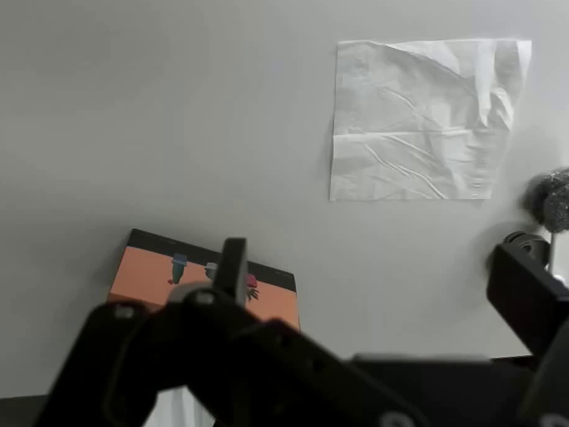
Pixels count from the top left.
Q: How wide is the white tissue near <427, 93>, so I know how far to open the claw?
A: approx. 216mm
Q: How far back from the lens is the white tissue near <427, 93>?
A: approx. 522mm
